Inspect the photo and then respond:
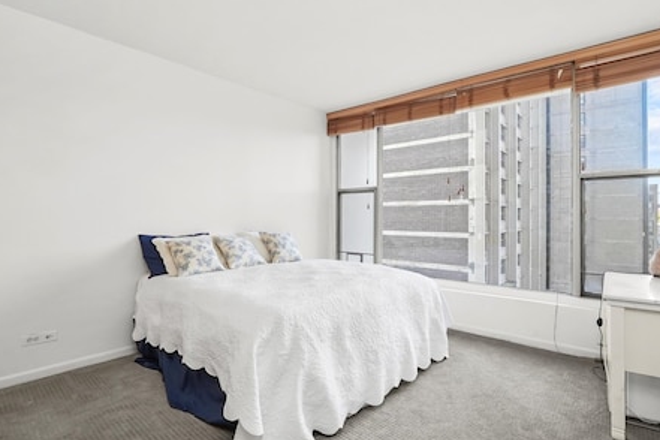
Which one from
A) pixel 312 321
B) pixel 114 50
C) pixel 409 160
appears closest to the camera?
pixel 312 321

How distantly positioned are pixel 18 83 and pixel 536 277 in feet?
14.8

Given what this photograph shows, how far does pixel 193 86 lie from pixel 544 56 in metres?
3.14

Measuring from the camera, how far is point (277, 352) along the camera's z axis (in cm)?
183

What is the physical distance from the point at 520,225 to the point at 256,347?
3114 millimetres

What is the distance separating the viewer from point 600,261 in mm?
3149

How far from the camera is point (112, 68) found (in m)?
3.00

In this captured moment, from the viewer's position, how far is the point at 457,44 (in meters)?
3.00

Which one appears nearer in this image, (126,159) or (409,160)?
(126,159)

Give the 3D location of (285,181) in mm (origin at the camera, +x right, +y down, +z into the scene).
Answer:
(-536, -453, 4455)

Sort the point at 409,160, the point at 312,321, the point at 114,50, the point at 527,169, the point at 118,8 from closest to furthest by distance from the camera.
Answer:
the point at 312,321, the point at 118,8, the point at 114,50, the point at 527,169, the point at 409,160

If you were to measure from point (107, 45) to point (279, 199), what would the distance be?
2169 mm

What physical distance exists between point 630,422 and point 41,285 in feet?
12.3

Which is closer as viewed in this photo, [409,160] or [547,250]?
[547,250]

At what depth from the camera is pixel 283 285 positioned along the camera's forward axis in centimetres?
251

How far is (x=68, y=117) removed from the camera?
2.77 metres

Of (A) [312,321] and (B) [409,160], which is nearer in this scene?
(A) [312,321]

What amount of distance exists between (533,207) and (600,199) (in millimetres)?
600

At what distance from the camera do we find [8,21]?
250cm

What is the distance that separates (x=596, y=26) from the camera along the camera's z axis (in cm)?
271

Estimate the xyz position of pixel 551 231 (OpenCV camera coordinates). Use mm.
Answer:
(2041, 103, 3496)

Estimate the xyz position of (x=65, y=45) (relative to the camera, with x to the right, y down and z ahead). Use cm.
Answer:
(-197, -129, 276)

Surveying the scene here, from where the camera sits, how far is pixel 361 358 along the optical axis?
7.22 ft
